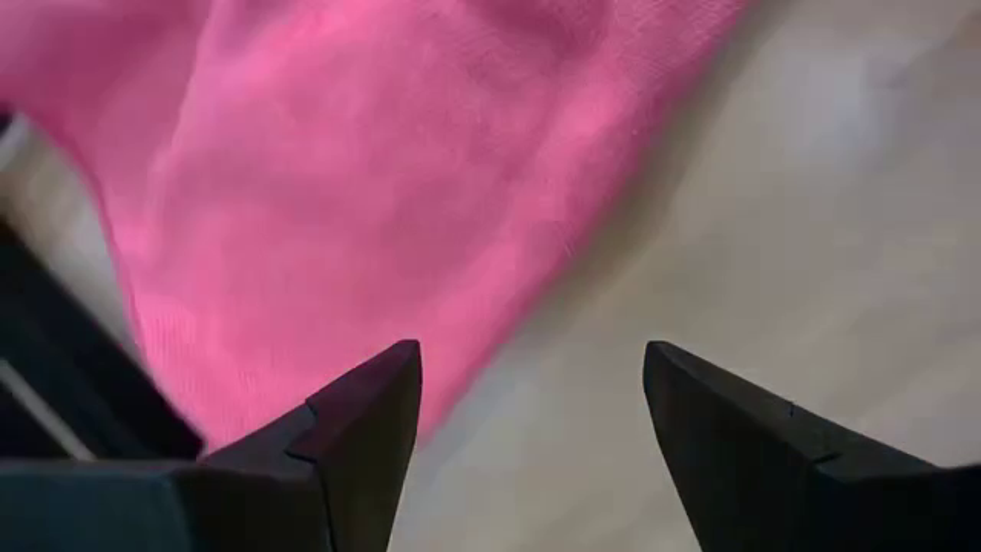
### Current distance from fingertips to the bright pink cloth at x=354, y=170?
8.3 cm, roughly.

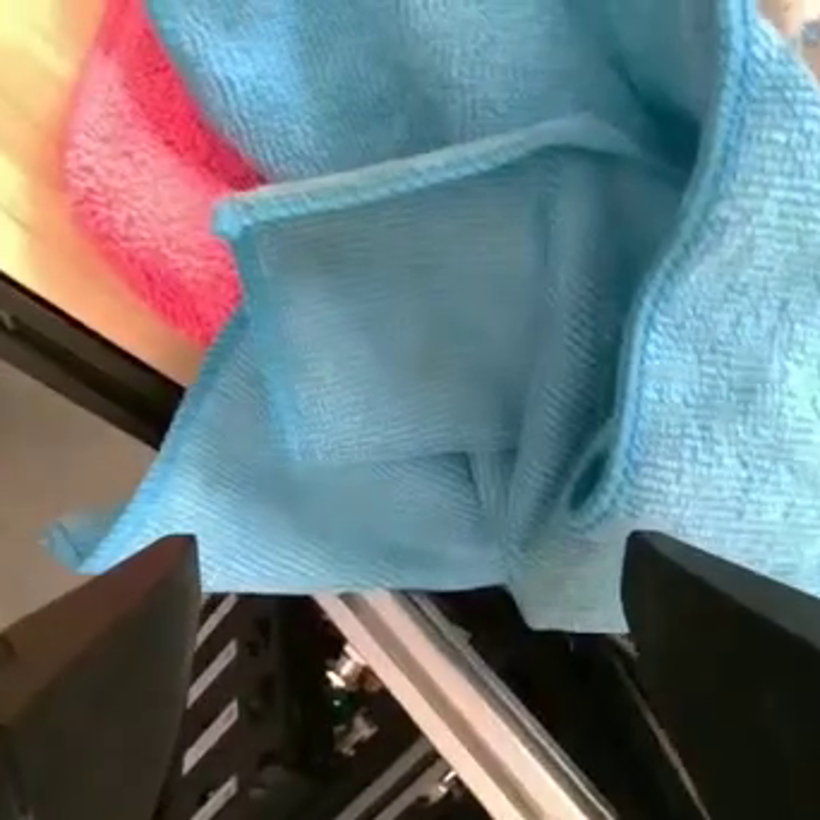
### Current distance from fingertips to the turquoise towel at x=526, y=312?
9.1 cm, roughly.

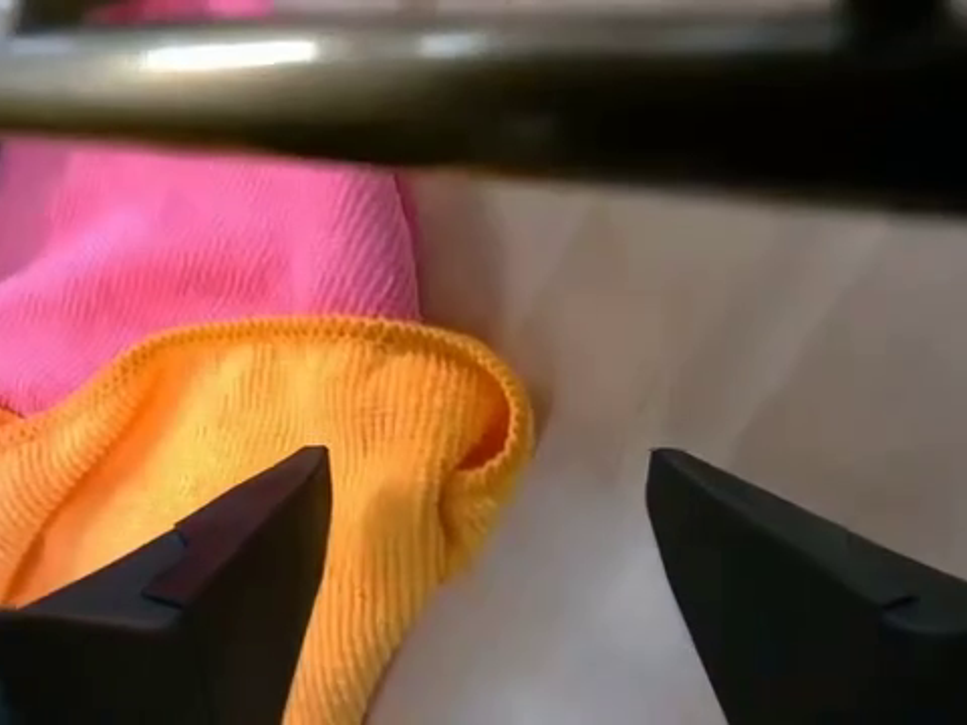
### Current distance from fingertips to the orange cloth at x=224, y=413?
6.0 cm, roughly.

